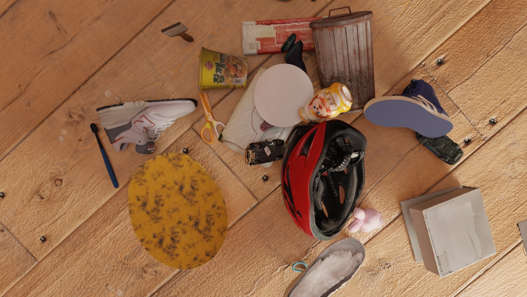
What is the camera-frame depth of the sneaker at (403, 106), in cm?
83.6
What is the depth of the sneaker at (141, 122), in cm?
88.7
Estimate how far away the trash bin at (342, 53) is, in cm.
82.1
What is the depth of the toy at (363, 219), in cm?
90.3
